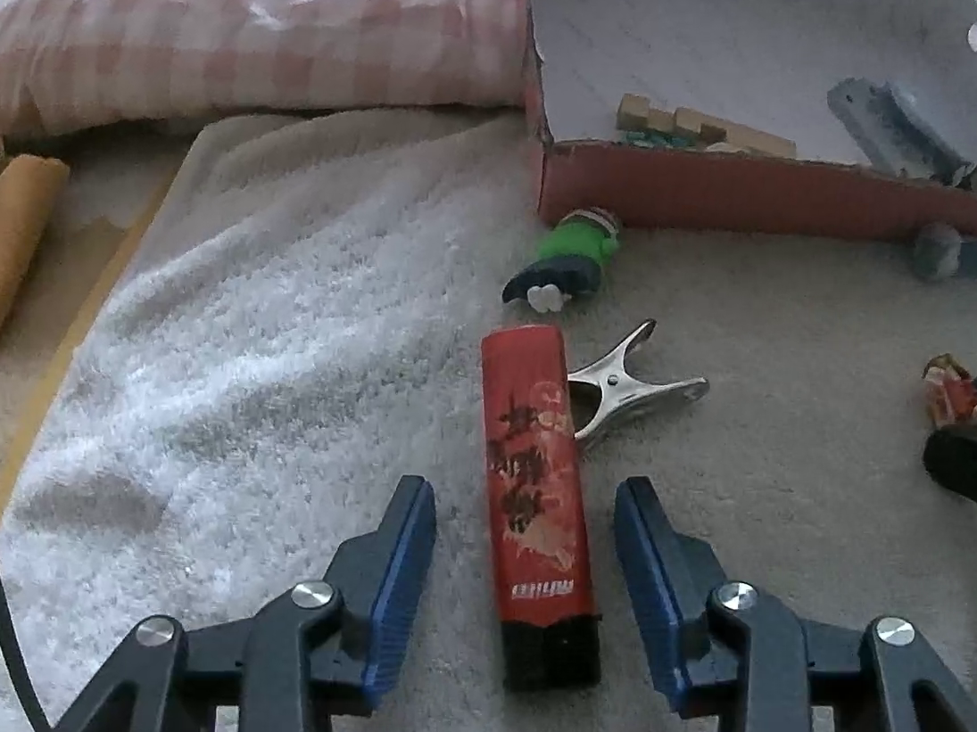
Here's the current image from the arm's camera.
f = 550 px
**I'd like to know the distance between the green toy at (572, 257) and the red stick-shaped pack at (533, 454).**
roughly 6.6 cm

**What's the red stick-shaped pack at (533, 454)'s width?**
It's about 1.9 cm across.

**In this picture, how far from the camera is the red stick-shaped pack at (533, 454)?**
Roughly 11.3 cm.

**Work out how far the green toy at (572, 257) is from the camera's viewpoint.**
About 15.6 cm.

